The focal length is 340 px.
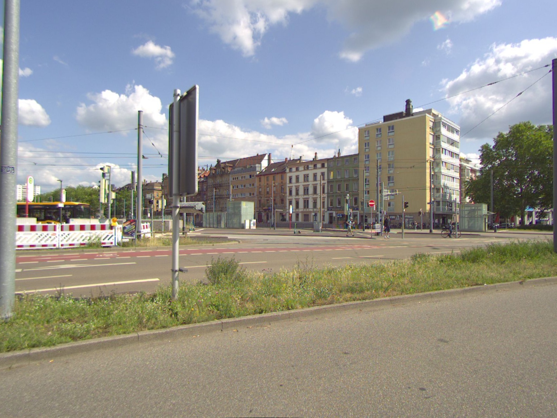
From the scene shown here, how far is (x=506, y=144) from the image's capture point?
223 ft

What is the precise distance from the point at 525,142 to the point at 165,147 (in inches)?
2933

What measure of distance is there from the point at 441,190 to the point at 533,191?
637 inches

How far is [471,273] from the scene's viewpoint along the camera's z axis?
8303mm

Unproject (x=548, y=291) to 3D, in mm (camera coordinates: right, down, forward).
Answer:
(5441, 1604, 7137)

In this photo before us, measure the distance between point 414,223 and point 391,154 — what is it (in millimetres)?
20186

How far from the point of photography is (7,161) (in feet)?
13.6

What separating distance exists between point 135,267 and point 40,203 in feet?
97.7

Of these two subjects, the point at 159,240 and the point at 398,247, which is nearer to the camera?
the point at 159,240

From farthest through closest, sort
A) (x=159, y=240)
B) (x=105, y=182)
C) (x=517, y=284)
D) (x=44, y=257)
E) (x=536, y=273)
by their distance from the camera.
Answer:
(x=105, y=182) > (x=159, y=240) > (x=44, y=257) > (x=536, y=273) > (x=517, y=284)

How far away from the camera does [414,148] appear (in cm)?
7308

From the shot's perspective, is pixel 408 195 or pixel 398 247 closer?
pixel 398 247

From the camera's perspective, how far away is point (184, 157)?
5495 mm

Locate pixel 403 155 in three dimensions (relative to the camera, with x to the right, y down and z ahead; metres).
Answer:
(26.78, -10.94, 74.57)

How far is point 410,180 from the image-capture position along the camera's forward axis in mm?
73408

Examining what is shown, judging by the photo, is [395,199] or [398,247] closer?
[398,247]

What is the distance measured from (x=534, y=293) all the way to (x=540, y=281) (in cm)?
153

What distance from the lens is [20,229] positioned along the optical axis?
43.3ft

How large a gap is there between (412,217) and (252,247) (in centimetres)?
6433

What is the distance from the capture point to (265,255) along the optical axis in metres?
12.9

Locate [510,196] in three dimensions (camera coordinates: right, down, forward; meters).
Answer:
(49.72, -2.47, 75.66)

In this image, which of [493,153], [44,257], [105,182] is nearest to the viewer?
[44,257]

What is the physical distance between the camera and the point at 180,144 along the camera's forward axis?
5487 millimetres
